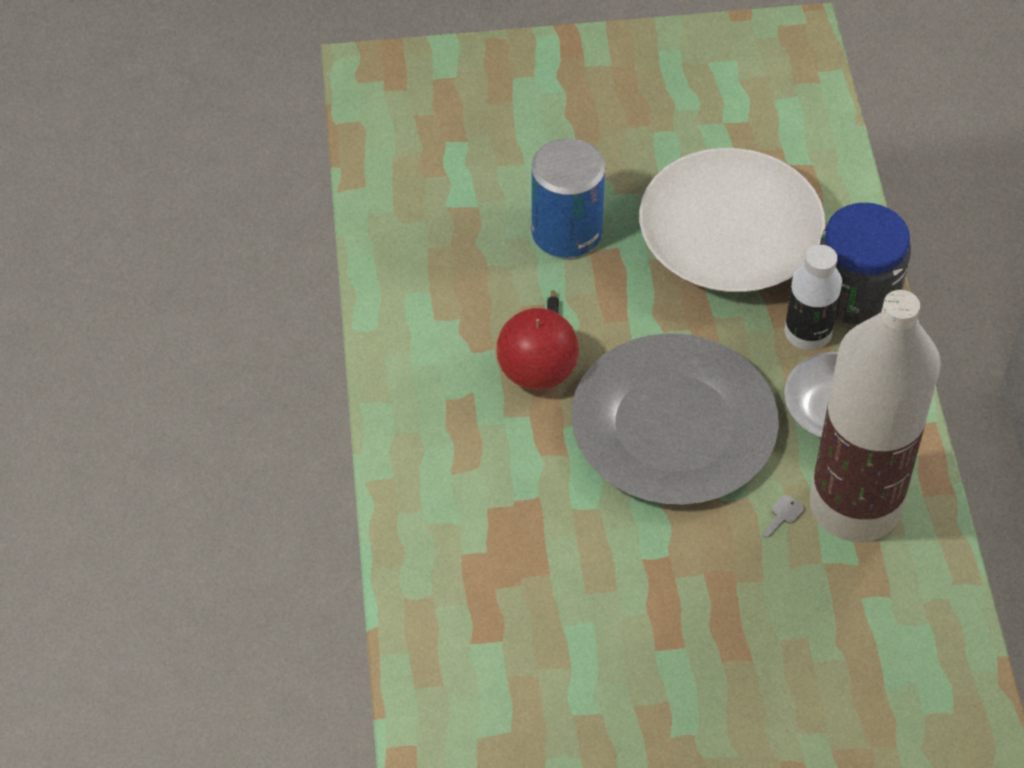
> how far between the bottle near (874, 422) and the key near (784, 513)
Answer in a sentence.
In the real scene, the bottle near (874, 422) and the key near (784, 513) are separated by 0.20 m, point to point.
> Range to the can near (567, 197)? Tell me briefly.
The depth at the can near (567, 197) is 2.14 m.
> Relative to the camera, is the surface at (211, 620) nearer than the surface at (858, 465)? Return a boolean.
False
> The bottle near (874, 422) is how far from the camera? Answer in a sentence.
Along the camera's viewing axis, the bottle near (874, 422) is 1.87 m out.
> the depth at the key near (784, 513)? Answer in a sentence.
The estimated depth of the key near (784, 513) from the camera is 2.04 m.
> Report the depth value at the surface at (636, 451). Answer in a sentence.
Seen from the camera, the surface at (636, 451) lies at a depth of 2.08 m.
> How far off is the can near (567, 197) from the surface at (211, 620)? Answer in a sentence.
The distance from the surface at (211, 620) to the can near (567, 197) is 1.04 m.
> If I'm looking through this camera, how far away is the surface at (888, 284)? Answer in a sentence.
From the viewpoint of this photo, the surface at (888, 284) is 2.12 m away.
